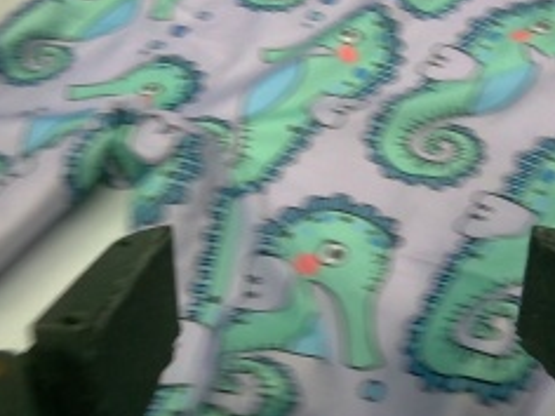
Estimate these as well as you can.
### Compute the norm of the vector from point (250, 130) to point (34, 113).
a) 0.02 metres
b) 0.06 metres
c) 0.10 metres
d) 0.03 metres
c

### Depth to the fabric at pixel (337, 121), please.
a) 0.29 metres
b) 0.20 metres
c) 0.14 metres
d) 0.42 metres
b

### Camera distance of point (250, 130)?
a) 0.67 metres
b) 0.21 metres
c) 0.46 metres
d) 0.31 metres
b

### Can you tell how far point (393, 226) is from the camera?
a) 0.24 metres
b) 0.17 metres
b

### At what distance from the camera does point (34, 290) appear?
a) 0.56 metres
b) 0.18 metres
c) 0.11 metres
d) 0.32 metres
b

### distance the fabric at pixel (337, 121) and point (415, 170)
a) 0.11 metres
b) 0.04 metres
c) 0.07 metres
b

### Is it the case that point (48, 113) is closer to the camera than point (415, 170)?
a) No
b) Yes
a

